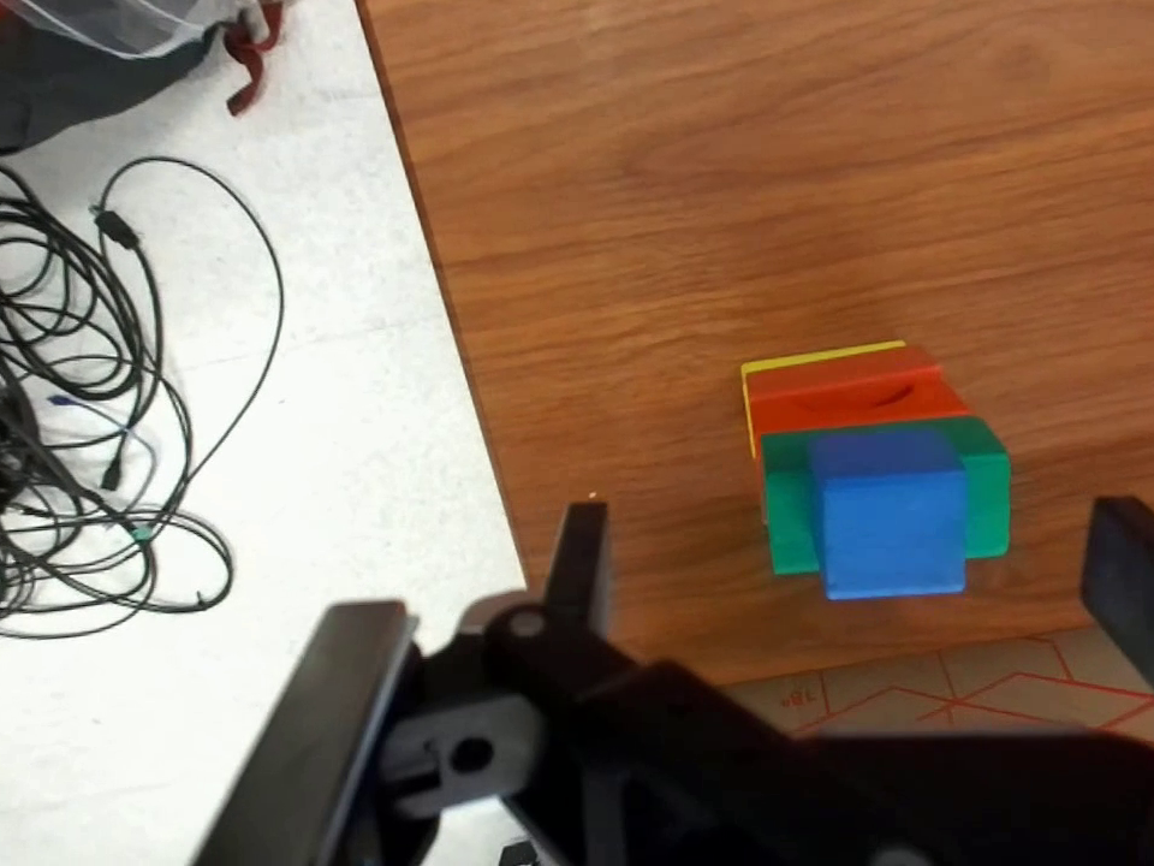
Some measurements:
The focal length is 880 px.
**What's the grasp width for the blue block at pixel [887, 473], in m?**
0.033 meters.

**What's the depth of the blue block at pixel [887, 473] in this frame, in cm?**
19.5 centimeters.

